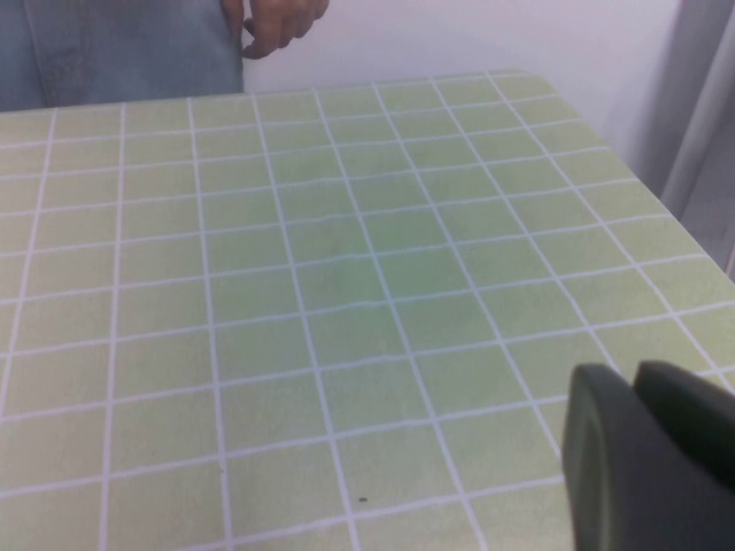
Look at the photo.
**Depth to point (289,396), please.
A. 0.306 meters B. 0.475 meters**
B

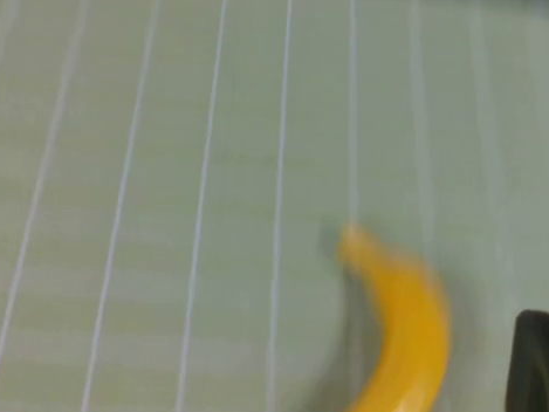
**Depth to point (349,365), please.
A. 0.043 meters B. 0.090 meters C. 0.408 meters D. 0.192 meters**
C

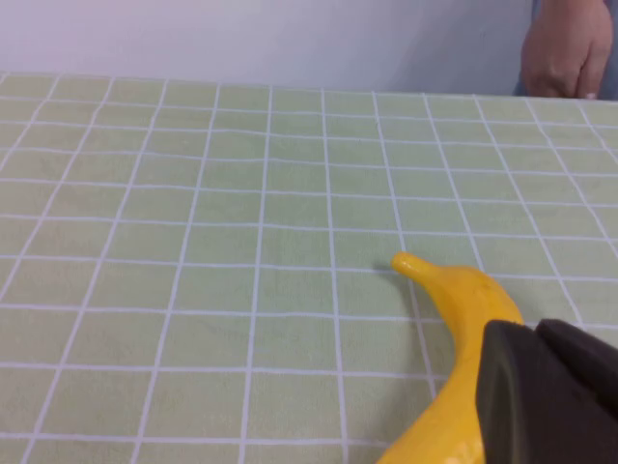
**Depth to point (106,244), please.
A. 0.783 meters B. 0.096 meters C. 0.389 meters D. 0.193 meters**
C

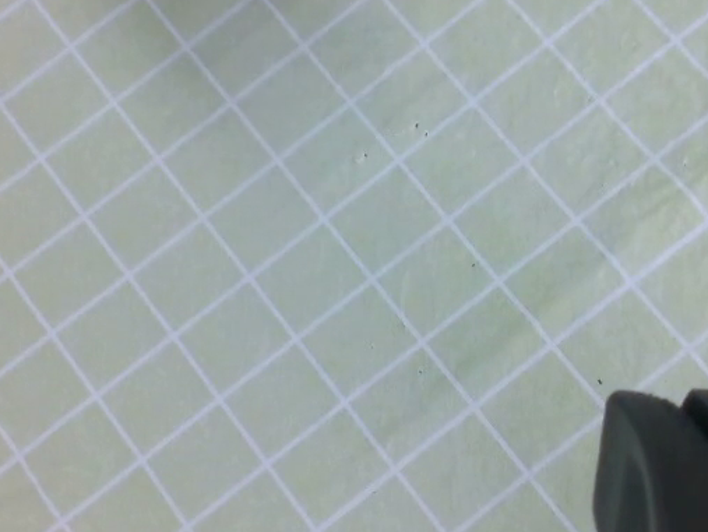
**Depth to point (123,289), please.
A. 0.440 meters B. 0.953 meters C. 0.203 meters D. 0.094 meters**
A

